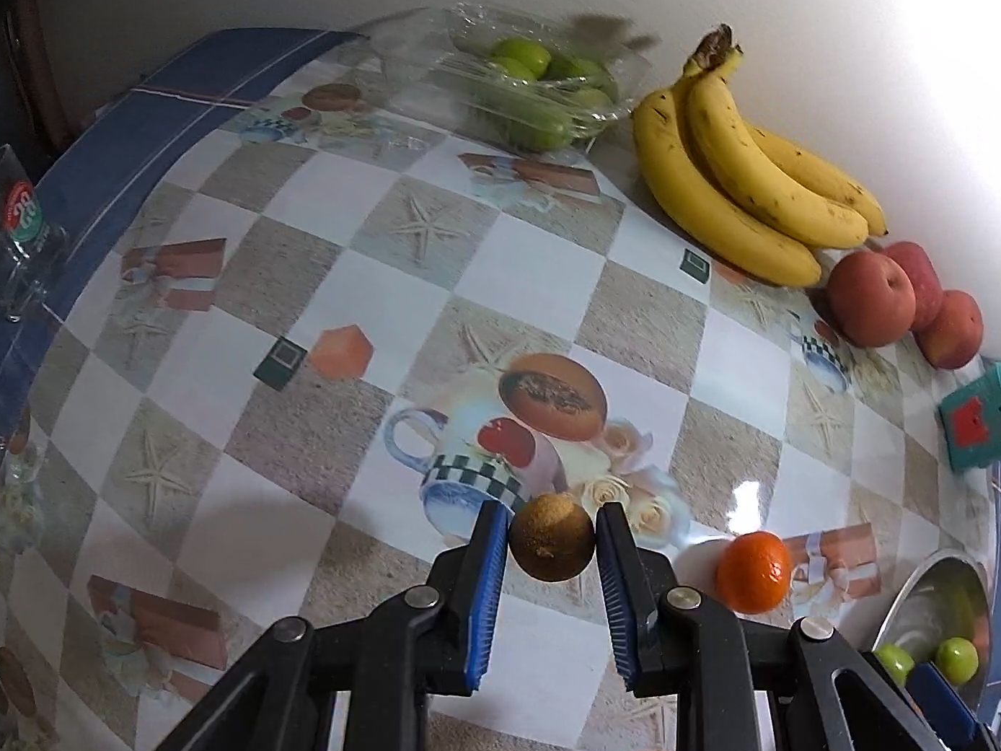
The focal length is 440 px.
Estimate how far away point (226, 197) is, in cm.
20.7
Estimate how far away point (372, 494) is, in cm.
17.8
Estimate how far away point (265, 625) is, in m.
0.145
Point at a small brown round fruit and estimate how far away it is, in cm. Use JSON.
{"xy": [552, 532], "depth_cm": 11.4}
